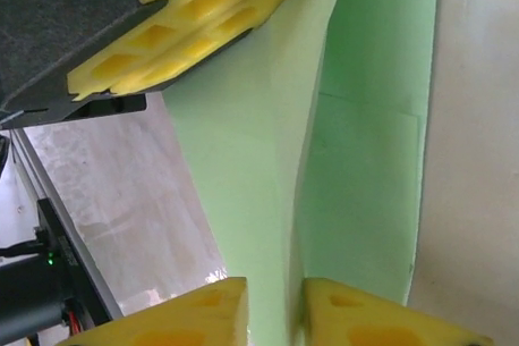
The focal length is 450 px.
the paper @ (251, 160) distance from lens (inches) = 5
